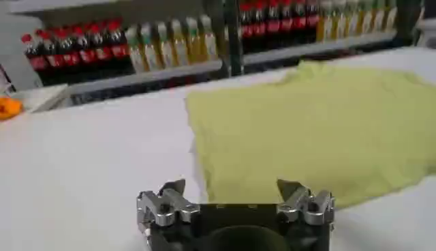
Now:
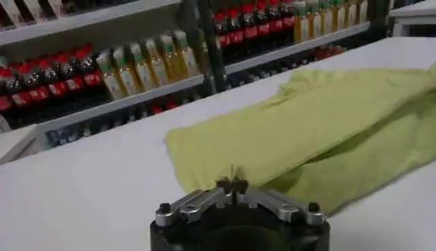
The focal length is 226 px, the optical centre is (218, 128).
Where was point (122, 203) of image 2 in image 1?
[136, 149]
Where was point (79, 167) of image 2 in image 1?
[103, 120]
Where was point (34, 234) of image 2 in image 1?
[66, 162]
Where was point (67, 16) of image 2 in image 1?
out of view
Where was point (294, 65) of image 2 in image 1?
hidden
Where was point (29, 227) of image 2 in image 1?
[63, 157]
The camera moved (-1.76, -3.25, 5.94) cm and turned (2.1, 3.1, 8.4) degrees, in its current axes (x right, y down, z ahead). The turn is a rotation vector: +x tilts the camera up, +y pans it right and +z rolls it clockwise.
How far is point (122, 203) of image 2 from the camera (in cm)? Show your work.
In image 1: (136, 149)
Lens distortion: small
Without the rotation = (136, 149) rotated by (-2.1, -3.1, -8.4) degrees = (126, 171)
Disparity in y = 171 - 203 = -32 px
Pixels from centre = 171 - 128 = 43 px
Depth = (focal length × move down - pixels from centre × move ahead) / disparity = (226 × (-3.25) - 43 × 5.94) / (-32) = (-734.5 - 255.42) / (-32) = -989.92 / (-32) = 30.9 cm
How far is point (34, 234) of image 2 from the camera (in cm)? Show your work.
In image 1: (66, 162)
Lens distortion: small
Without the rotation = (66, 162) rotated by (-2.1, -3.1, -8.4) degrees = (54, 196)
Disparity in y = 196 - 234 = -38 px
Pixels from centre = 196 - 128 = 68 px
Depth = (focal length × move down - pixels from centre × move ahead) / disparity = (226 × (-3.25) - 68 × 5.94) / (-38) = (-734.5 - 403.92) / (-38) = -1138.42 / (-38) = 30.0 cm
